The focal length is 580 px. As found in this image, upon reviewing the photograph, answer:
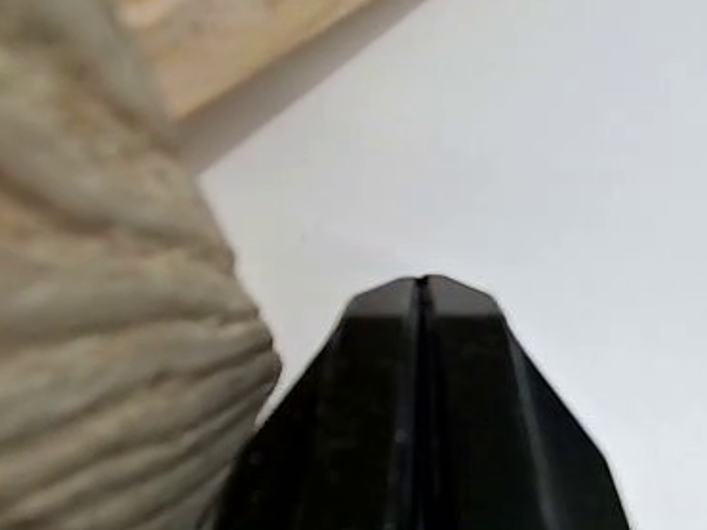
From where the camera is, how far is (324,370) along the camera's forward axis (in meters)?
0.07

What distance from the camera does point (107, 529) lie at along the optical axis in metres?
0.07

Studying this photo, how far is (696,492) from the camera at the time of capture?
0.277 feet

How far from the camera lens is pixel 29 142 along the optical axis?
5.1 cm

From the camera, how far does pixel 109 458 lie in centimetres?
6.4

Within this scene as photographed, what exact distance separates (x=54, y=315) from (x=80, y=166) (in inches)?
0.56

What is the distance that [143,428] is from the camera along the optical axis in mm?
66

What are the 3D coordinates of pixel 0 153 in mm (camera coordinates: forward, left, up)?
(50, 29, 9)

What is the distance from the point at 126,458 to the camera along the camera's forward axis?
0.214 feet

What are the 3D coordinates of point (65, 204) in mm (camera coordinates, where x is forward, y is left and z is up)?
(56, 26, 5)

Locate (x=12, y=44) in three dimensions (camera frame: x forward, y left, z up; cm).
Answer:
(4.9, 2.7, 1.7)

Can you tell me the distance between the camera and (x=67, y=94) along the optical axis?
0.05 m

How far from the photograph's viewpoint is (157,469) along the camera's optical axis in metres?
0.07
